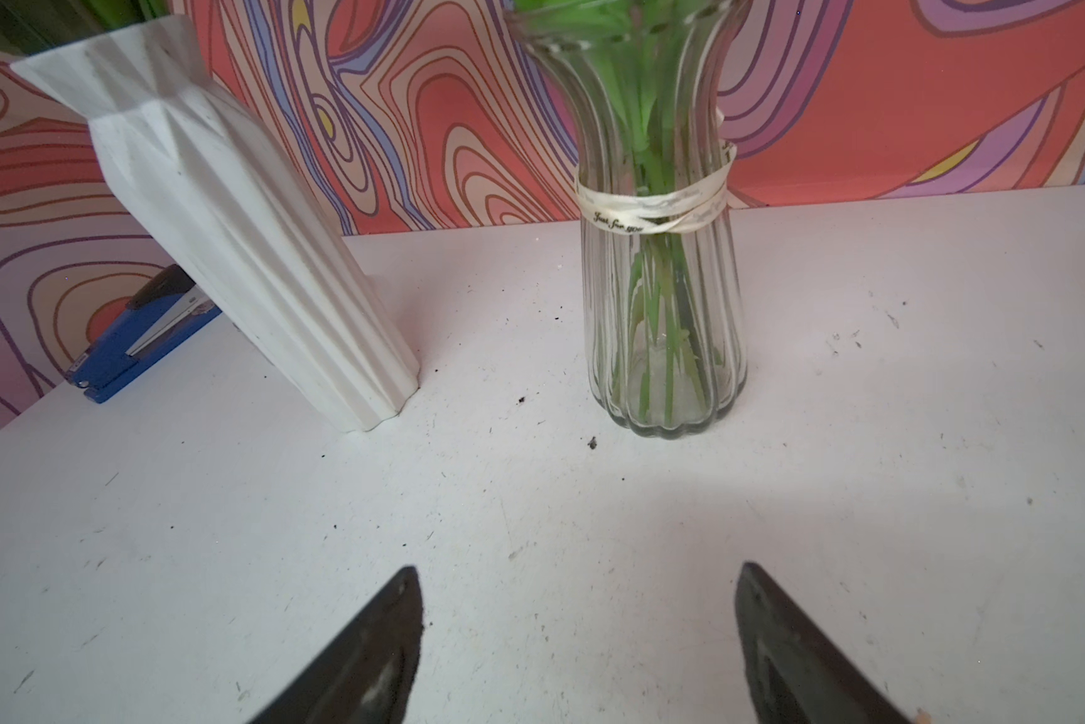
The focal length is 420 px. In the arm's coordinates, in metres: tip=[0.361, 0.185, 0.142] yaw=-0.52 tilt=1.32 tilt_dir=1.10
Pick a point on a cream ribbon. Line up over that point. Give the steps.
Cream ribbon: pixel (680, 203)
Going straight down, the gripper lands at: (641, 717)
Error right in the picture ≈ 0.044 m
Error up in the picture ≈ 0.136 m
Picture right, in the arm's axes = (cos(yaw), sin(yaw)) = (cos(-0.52), sin(-0.52)) = (0.868, -0.497)
Picture up, in the arm's axes = (-sin(yaw), cos(yaw)) = (0.497, 0.868)
Move = error right × picture right + error up × picture up = 0.044 × (0.868, -0.497) + 0.136 × (0.497, 0.868) = (0.106, 0.096) m
New position = tip + move = (0.361, 0.185) + (0.106, 0.096) = (0.467, 0.281) m
Distance to move = √(0.106² + 0.096²) = 0.143 m
Lined up before moving (within 0.02 m)? 0.143 ≥ 0.02, so no
